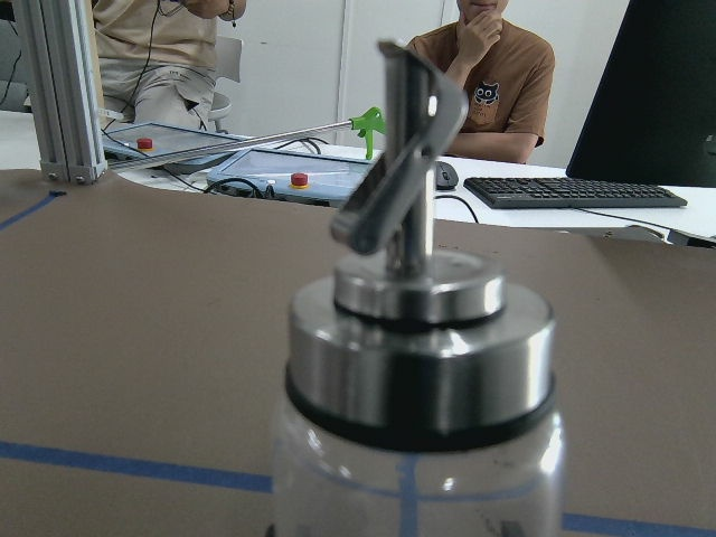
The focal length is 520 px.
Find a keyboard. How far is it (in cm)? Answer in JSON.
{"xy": [516, 192], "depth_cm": 100.2}
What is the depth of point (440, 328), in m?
0.189
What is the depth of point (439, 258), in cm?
22.0
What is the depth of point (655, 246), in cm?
59.8
